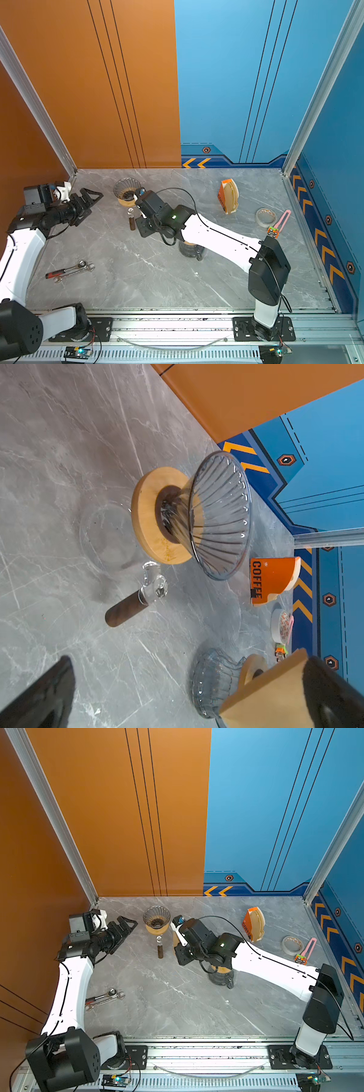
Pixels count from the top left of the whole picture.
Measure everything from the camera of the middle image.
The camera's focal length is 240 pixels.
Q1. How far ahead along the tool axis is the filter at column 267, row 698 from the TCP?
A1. 67 mm

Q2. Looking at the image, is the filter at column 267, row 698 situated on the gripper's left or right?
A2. right

